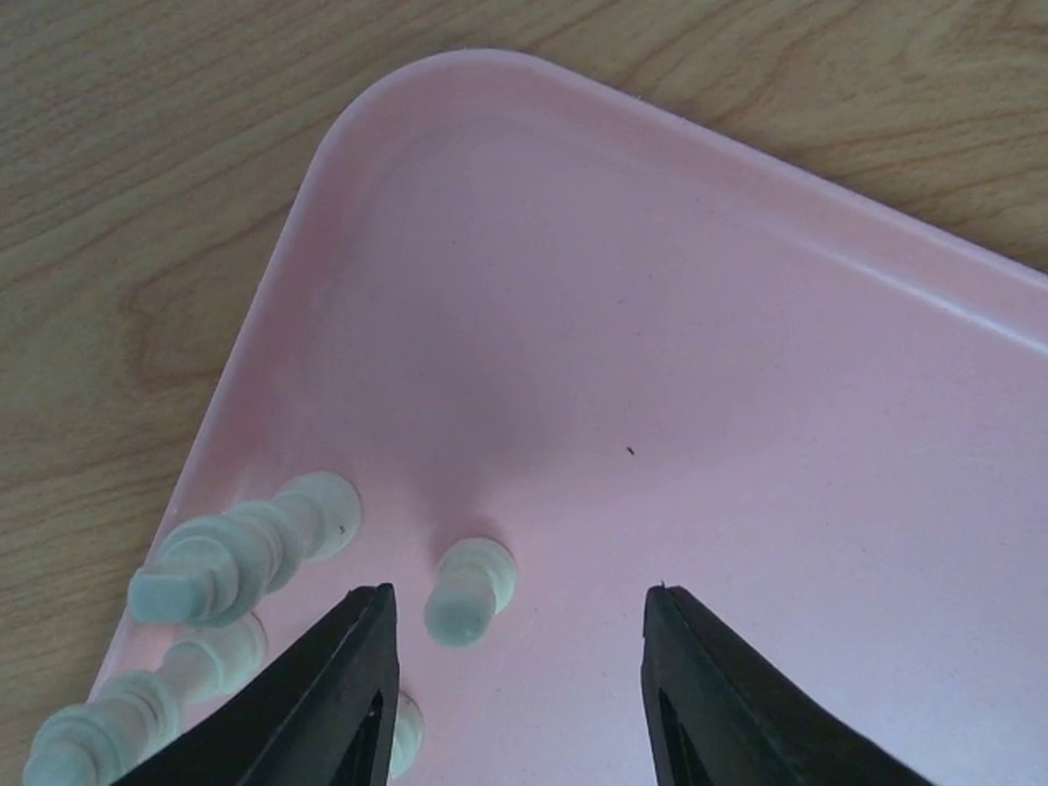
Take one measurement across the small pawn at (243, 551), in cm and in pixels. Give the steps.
Physical size ≈ 1.3 cm
Endpoints: (224, 513), (264, 593)
Size in pixels = √((264 - 224)² + (593 - 513)²) = 89 px
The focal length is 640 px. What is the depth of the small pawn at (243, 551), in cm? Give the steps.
Distance from the camera = focal length · physical size / size in pixels = 640 · 1.3 / 89 = 9.3 cm
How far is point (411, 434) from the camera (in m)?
0.134
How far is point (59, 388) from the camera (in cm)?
14.4
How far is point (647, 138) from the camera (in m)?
0.120
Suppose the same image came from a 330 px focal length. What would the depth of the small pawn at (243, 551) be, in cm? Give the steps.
Distance from the camera = focal length · physical size / size in pixels = 330 · 1.3 / 89 = 4.8 cm
